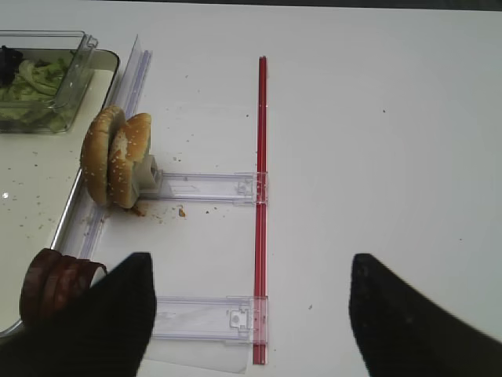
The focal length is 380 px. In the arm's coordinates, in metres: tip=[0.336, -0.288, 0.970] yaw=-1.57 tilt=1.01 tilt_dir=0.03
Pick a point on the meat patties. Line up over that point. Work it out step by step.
Meat patties: pixel (55, 282)
Where the gripper would land: below the picture
Gap right in the picture ≈ -0.147 m
Gap up in the picture ≈ 0.060 m
Picture right, in the arm's axes = (cos(yaw), sin(yaw)) = (cos(-1.57), sin(-1.57)) = (0.001, -1.000)
Picture up, in the arm's axes = (-sin(yaw), cos(yaw)) = (1.000, 0.001)
Move = gap right × picture right + gap up × picture up = -0.147 × (0.001, -1.000) + 0.060 × (1.000, 0.001) = (0.060, 0.147) m
New position = tip + move = (0.336, -0.288) + (0.060, 0.147) = (0.396, -0.141) m
Distance to move = √(0.060² + 0.147²) = 0.159 m
Already lined up (within 0.02 m)? 0.159 ≥ 0.02, so no
